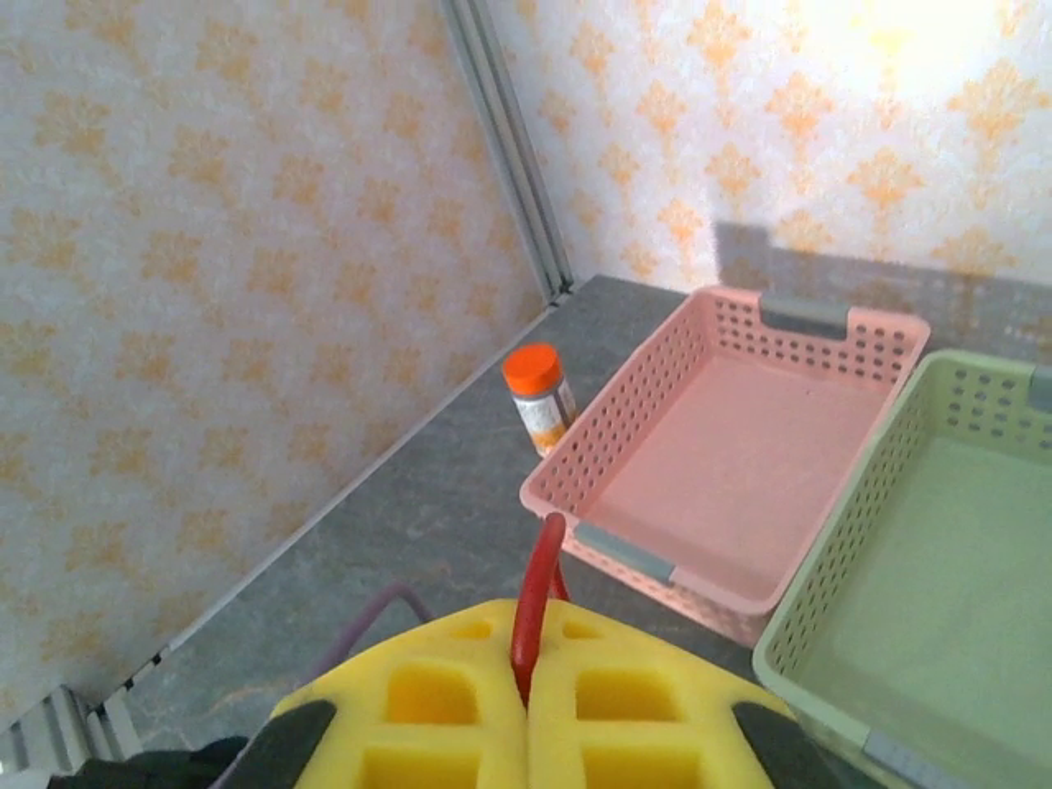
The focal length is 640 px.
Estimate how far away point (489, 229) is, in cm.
82.5
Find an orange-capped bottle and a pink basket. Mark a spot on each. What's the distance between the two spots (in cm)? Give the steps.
Orange-capped bottle: pixel (543, 395), depth: about 57.5 cm
Pink basket: pixel (696, 480), depth: about 55.7 cm
Gap in the image plane: about 15.1 cm
Depth gap = 57.5 - 55.7 = 1.8 cm
Total distance = sqrt(gap in the image plane^2 + depth gap^2) = sqrt(15.1^2 + 1.8^2) = 15.2 cm
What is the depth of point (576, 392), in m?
0.700
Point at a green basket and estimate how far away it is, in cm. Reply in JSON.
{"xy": [904, 645], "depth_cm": 40.8}
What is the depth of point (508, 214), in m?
0.840
